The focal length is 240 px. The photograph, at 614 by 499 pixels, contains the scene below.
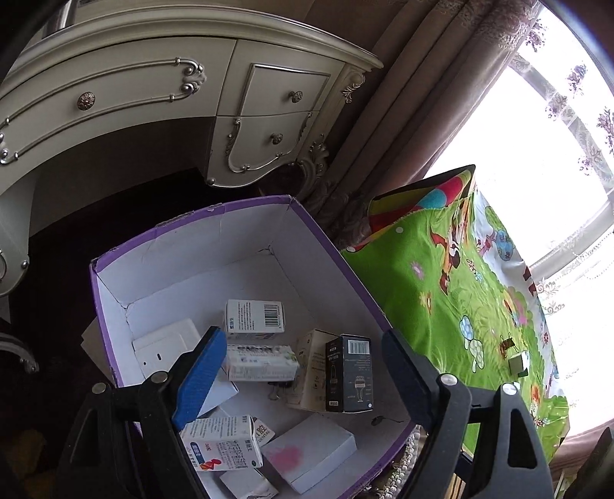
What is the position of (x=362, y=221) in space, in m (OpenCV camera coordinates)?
(0.189, -0.138, 0.729)

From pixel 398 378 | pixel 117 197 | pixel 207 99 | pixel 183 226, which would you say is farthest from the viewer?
pixel 117 197

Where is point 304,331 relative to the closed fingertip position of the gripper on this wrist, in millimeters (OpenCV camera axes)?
(3, 58, 188)

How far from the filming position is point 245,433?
162 millimetres

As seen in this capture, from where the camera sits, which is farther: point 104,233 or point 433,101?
point 104,233

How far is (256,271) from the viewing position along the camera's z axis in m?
0.340

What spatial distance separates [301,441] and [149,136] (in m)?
0.980

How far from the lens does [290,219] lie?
29.3cm

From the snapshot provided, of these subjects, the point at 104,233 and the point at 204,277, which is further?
the point at 104,233

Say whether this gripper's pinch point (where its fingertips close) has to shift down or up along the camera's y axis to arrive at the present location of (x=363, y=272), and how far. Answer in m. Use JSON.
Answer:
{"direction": "up", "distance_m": 0.026}

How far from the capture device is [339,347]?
0.237m

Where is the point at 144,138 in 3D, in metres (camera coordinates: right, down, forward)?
(-0.584, -0.468, 0.637)

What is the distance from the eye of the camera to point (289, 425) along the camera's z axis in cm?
24.2

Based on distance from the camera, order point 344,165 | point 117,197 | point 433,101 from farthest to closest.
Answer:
point 117,197, point 344,165, point 433,101

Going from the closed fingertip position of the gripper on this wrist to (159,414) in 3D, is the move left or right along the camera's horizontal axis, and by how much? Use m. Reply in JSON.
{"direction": "left", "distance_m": 0.042}

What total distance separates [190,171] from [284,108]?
753 mm

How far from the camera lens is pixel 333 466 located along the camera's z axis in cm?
18.4

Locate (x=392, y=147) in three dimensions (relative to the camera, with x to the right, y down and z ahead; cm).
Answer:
(24.8, -32.5, 56.1)

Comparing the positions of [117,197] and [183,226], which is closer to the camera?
[183,226]

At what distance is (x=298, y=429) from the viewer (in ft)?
0.758

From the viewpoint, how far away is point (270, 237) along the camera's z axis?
1.098ft

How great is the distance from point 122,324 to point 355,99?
0.666 metres

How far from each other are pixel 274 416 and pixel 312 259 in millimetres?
201

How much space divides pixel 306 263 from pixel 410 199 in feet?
0.999

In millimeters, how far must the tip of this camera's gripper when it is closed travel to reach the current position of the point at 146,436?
100

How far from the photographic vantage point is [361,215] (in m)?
0.732

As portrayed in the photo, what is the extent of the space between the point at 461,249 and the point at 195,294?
0.504m
